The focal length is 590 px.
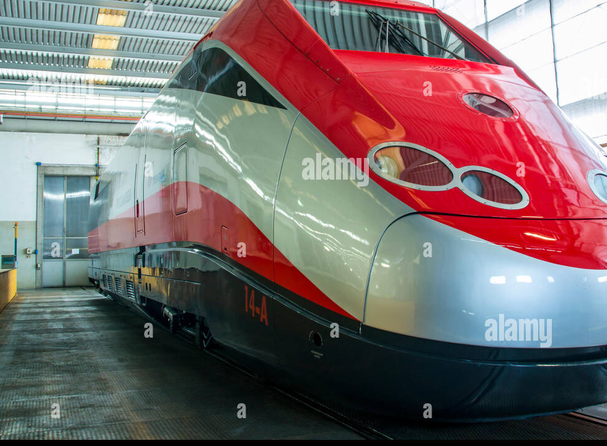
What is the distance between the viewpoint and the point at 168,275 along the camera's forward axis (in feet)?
14.9

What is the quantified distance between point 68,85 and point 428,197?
18.9 m

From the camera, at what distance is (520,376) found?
2196mm

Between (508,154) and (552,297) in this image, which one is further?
(508,154)

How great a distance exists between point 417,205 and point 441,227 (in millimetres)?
128

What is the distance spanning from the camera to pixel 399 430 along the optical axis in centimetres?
298

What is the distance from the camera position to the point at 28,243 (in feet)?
62.4

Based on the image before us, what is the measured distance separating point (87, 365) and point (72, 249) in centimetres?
1520

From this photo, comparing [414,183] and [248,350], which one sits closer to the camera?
[414,183]

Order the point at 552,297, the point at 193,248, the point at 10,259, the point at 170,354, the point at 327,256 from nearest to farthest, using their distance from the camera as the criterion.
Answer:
the point at 552,297 < the point at 327,256 < the point at 193,248 < the point at 170,354 < the point at 10,259

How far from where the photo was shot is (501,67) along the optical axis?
365cm

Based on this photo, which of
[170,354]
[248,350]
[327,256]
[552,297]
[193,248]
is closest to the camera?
[552,297]

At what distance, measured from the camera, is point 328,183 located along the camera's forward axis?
2577 mm

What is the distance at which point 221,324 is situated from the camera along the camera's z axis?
11.6 ft

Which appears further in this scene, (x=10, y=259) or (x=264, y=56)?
(x=10, y=259)

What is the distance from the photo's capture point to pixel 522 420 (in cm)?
320

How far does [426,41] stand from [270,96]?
130 cm

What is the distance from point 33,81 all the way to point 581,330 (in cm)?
1862

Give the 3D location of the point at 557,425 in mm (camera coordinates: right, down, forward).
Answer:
(1346, 1073, 3129)

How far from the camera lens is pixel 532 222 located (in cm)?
228

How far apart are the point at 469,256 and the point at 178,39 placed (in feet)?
42.6

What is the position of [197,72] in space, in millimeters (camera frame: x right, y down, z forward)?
(-754, -1078, 4245)

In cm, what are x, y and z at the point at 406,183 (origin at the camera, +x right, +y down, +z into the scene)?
(41, -16, 235)
